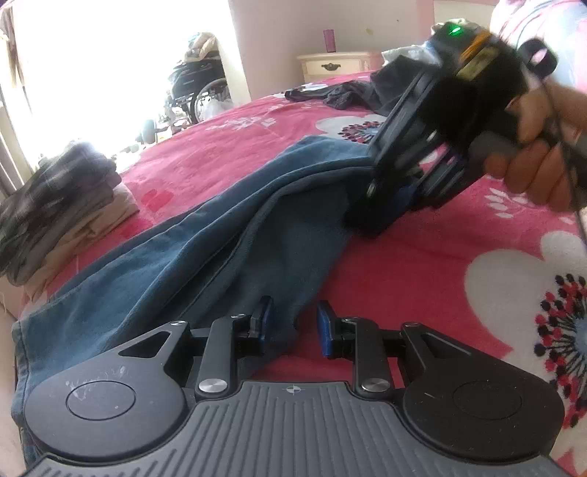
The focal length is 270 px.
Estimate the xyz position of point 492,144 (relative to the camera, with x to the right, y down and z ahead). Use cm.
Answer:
(12.9, -6.4, 13.6)

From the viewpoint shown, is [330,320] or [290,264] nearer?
[330,320]

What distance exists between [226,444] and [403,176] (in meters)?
0.189

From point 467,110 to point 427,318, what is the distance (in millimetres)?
138

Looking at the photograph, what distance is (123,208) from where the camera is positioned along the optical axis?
0.345 m

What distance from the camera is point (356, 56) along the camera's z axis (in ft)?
4.162

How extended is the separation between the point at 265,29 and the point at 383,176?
1818mm

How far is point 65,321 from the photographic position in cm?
16.7

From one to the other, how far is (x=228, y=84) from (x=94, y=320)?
6.537 ft

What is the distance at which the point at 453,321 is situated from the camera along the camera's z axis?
0.516ft

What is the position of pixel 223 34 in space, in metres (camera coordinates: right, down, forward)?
(-0.486, -1.407, 1.417)

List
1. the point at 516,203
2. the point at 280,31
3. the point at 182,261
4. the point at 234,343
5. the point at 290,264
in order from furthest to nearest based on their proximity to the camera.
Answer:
the point at 280,31, the point at 516,203, the point at 290,264, the point at 182,261, the point at 234,343

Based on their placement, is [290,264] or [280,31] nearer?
[290,264]

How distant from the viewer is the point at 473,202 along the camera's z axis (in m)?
0.242

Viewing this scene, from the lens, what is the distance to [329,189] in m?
0.215

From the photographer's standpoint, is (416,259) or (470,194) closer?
(416,259)

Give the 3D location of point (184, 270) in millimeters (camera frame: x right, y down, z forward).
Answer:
(-69, 18, 160)

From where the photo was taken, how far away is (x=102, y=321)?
171 millimetres

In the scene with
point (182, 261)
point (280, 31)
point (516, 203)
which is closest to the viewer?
point (182, 261)

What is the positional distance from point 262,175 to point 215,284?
0.542 feet

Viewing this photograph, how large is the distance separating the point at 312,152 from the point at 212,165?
19.5cm

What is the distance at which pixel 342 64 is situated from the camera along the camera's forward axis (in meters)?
1.362

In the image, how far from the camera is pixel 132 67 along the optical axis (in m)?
1.616
